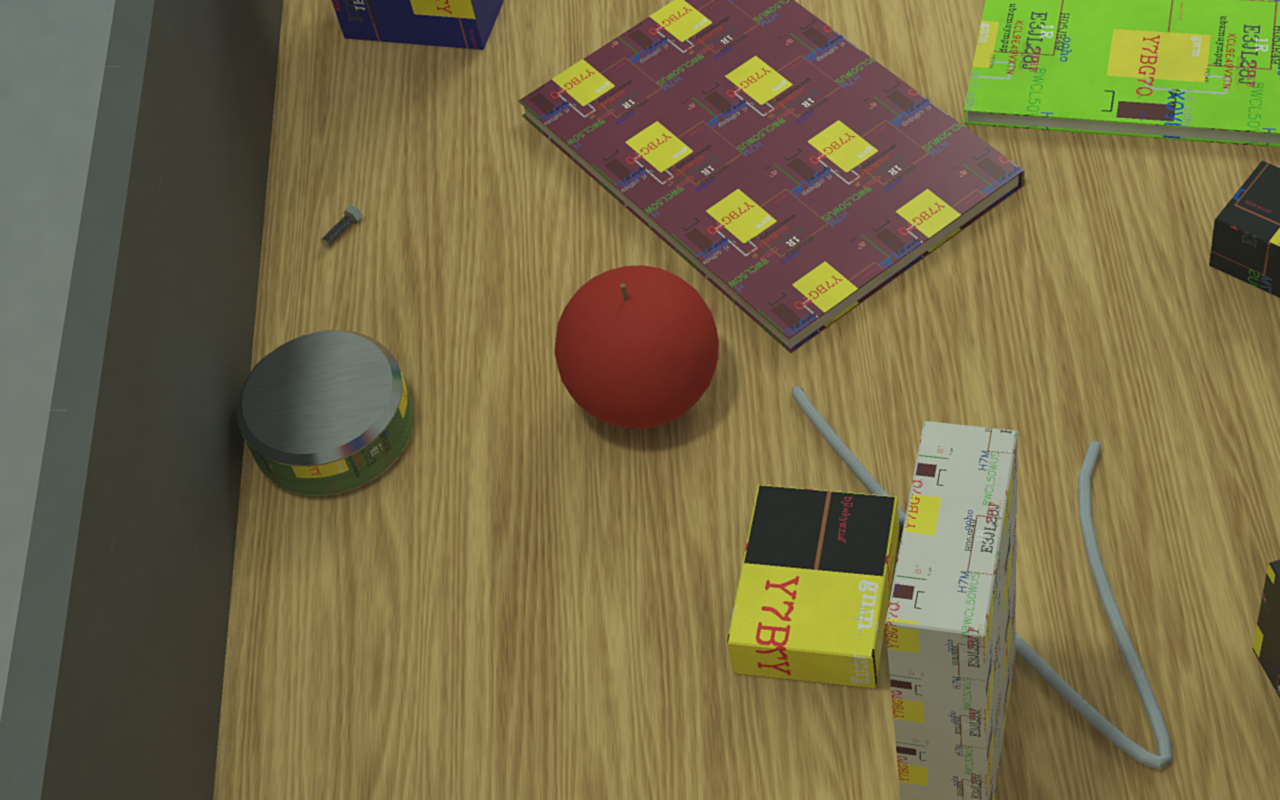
A string stretched from the can at (x=325, y=412) to the bolt at (x=342, y=225) would measure 0.153m.
The estimated distance from the box at (x=954, y=613) to point (x=877, y=212) is 0.381m.
The distance between the lens and point (x=1168, y=94) is 1.120m.
The can at (x=325, y=412) has a depth from the camera of 1.038m.
A string stretched from point (x=812, y=153) to the book at (x=771, y=156) would measure 0.022m.
The camera sees point (x=877, y=212) at a depth of 1.096m.
From the lens, the book at (x=771, y=156) is about 1.130m away.
